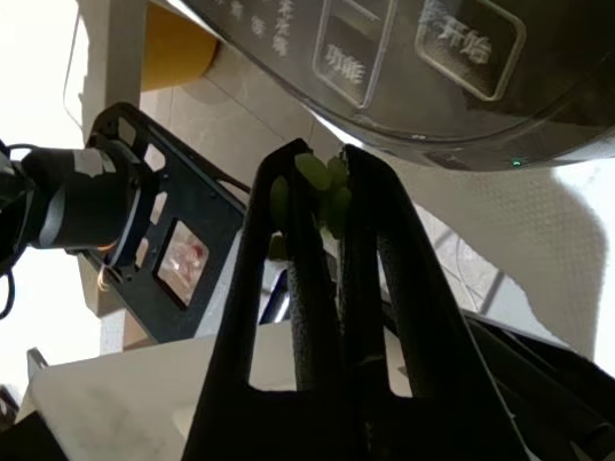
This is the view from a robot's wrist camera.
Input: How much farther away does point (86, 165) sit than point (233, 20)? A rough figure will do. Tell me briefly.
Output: 389 mm more distance.
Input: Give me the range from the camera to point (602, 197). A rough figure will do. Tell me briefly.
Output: It's roughly 336 mm from the lens.
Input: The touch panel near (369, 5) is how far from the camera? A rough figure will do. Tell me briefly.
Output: It's roughly 151 mm from the lens.
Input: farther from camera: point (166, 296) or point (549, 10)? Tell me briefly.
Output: I'd go with point (166, 296).
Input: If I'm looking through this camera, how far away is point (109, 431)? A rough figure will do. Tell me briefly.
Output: Point (109, 431) sits about 292 mm away.
